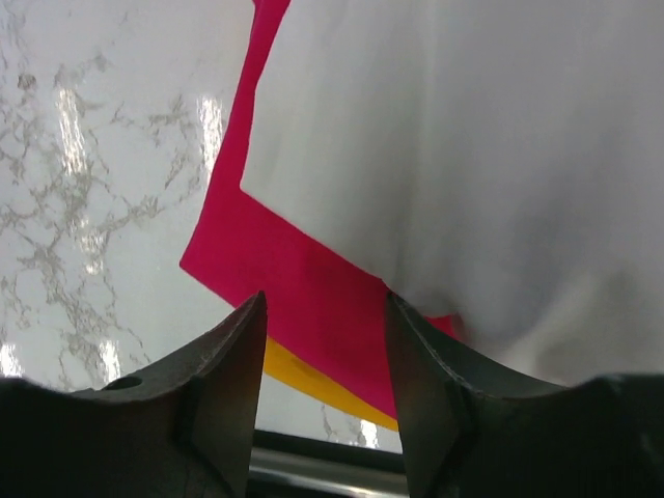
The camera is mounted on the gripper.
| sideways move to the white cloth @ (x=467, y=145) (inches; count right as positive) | +1.6 |
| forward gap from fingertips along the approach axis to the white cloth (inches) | 0.7 |
